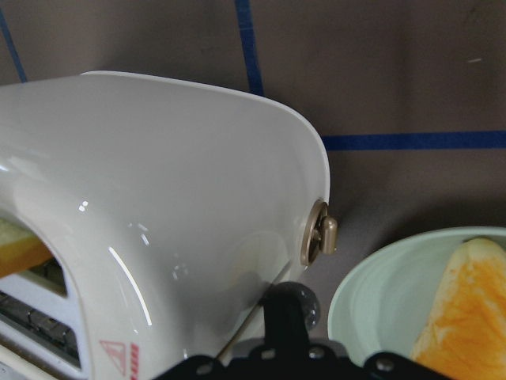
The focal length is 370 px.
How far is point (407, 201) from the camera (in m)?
0.232
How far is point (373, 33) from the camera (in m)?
0.201
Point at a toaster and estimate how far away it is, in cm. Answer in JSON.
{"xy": [172, 195], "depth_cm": 13.1}
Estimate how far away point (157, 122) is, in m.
0.166
